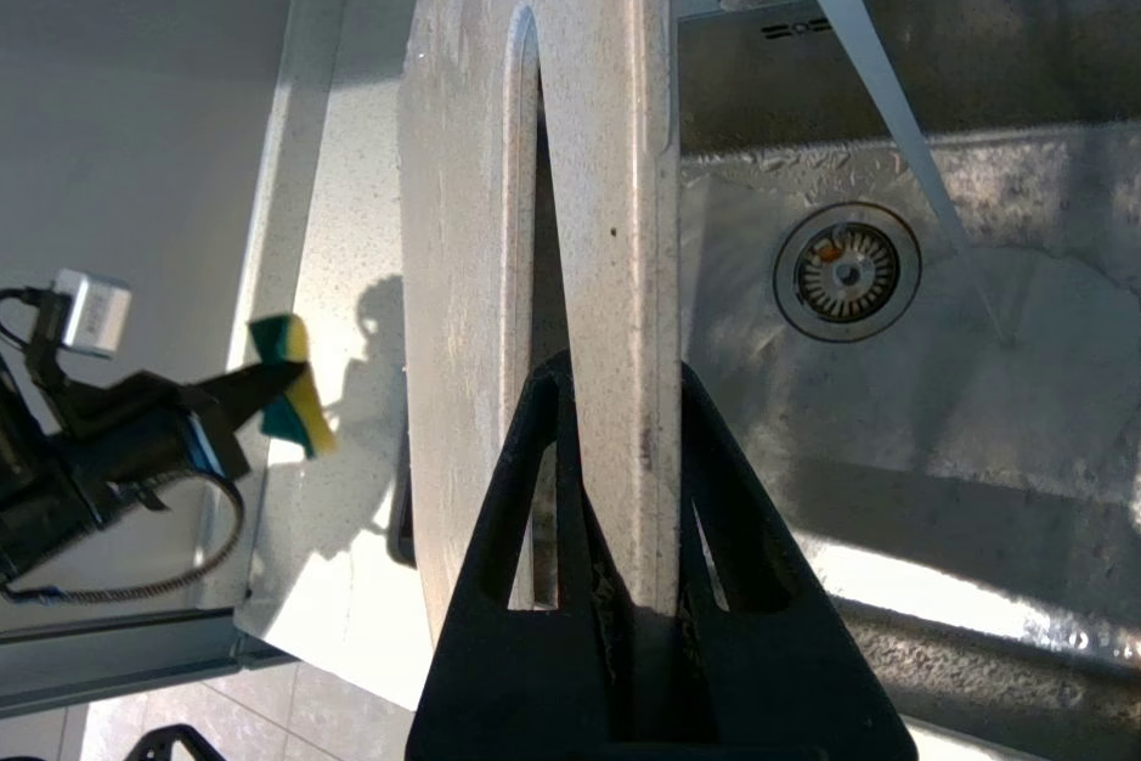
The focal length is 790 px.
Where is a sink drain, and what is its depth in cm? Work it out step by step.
Location: (847, 268)
Edge pixels: (774, 272), (919, 272)
Apparent size = 919 - 774 = 145 px
Real size: about 11.2 cm
Depth = focal length * real size / apparent size = 790 * 11.2 / 145 = 61.0 cm
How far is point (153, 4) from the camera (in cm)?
61.1
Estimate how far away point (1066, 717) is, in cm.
49.5
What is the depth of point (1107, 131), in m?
0.547
